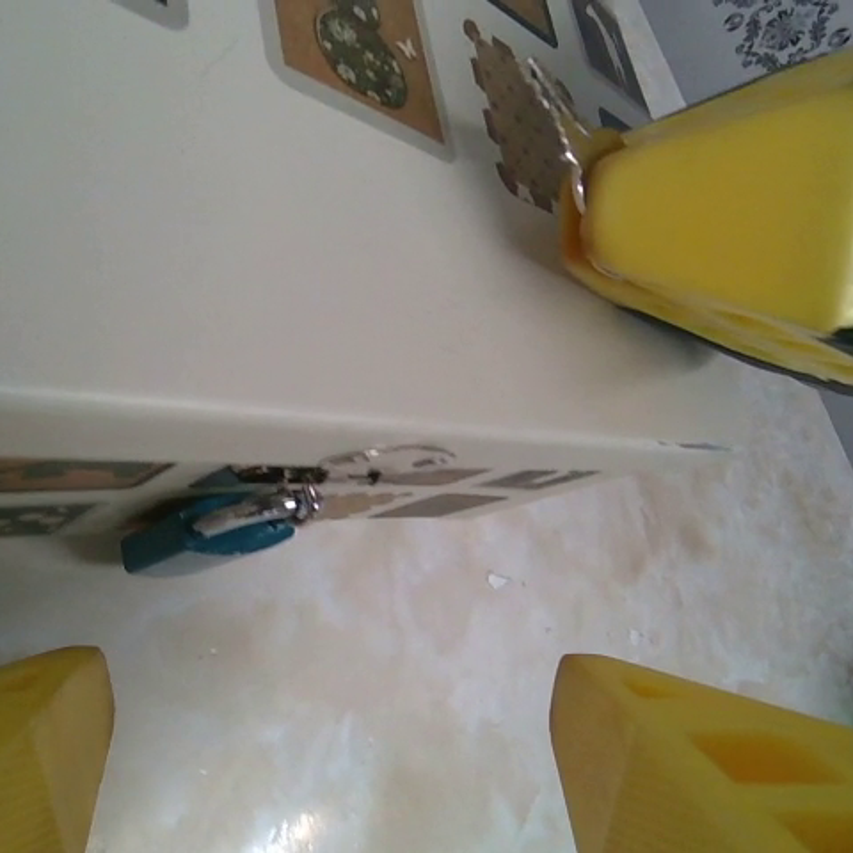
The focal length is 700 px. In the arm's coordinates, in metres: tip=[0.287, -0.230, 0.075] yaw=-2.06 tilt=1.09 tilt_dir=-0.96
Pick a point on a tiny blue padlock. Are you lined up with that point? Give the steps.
Tiny blue padlock: at (208, 532)
Where the gripper would land if lowered straight down: (124, 712)
Offset right in the image ≈ -0.008 m (measured in the arm's xy plane; from this camera angle, the point appears right of the landing spot)
Offset up in the image ≈ 0.025 m
Image right, in the arm's axes = (cos(yaw), sin(yaw)) = (cos(-2.06), sin(-2.06)) = (-0.470, -0.883)
Image up, in the arm's axes = (-sin(yaw), cos(yaw)) = (0.883, -0.470)
Move = offset right × image right + offset up × image up = -0.008 × (-0.470, -0.883) + 0.025 × (0.883, -0.470) = (0.026, -0.005) m
New position = tip + move = (0.287, -0.230) + (0.026, -0.005) = (0.313, -0.235) m
Length of the move = √(0.026² + (-0.005)²) = 0.026 m
Lined up (within 0.02 m)? 0.026 ≥ 0.02, so no
